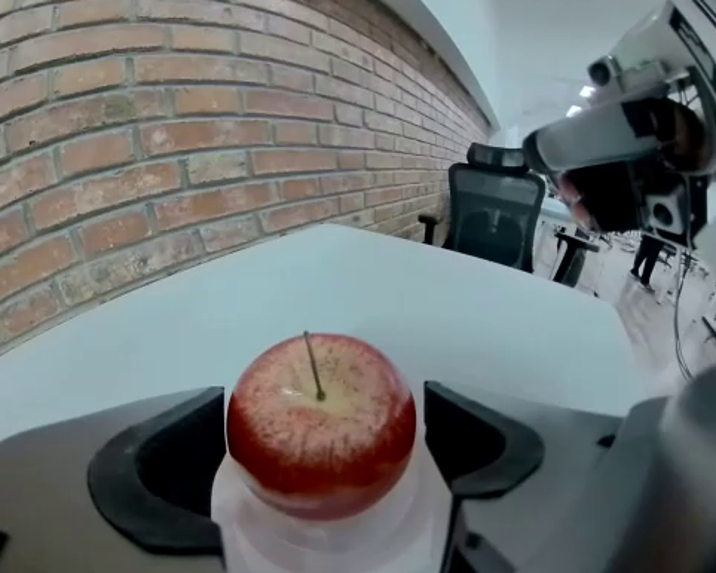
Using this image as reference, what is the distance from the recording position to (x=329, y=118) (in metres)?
0.442

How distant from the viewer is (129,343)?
0.535 ft

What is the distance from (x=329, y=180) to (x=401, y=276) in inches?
13.44

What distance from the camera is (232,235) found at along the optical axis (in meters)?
0.360

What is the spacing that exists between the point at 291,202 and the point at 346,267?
0.225 metres

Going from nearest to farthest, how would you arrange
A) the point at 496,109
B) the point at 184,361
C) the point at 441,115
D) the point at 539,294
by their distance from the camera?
the point at 184,361 → the point at 539,294 → the point at 441,115 → the point at 496,109

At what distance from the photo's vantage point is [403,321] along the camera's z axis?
22.7cm

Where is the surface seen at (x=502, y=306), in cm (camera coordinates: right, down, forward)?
(17.3, 2.4, 24.7)

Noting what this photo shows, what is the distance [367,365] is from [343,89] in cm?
62.7

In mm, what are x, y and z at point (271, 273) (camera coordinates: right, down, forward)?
(-125, -18, 306)

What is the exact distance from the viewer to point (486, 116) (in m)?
1.692

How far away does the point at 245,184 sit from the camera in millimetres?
350

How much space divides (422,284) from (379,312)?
85mm

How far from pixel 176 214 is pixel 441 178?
4.053ft

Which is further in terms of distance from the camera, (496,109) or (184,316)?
(496,109)

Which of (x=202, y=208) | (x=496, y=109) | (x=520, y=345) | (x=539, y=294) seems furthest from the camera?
(x=496, y=109)

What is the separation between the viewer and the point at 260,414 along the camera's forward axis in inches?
2.90

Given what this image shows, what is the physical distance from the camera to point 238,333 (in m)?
0.199

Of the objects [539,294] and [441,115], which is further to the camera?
[441,115]

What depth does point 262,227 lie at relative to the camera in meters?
0.406

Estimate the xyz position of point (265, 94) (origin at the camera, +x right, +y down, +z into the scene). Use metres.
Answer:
(-0.160, -0.353, 0.311)

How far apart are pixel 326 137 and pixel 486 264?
0.430 m

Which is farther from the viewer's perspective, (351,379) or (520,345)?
(520,345)
